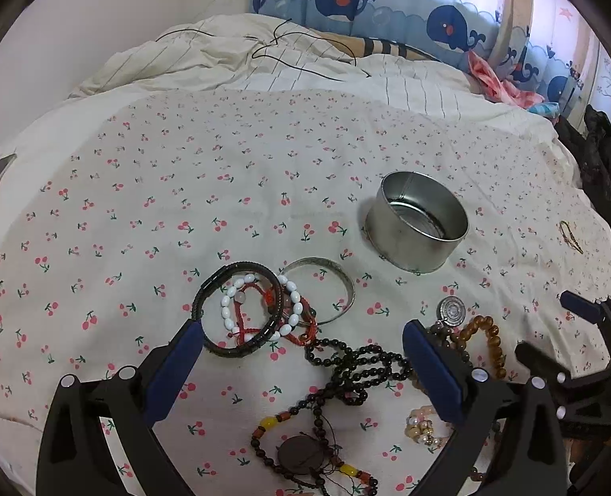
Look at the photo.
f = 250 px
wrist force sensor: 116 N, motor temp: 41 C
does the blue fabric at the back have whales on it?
Yes, there are dark blue whales printed on it.
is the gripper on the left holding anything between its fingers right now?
No, nothing is gripped between its fingers.
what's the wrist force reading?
116 N
Can you measure the rumpled striped duvet at x=263, y=60 to point x=231, y=241 in m? Tell me briefly.
Just about 0.631 m.
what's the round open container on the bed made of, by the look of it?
Shiny metal
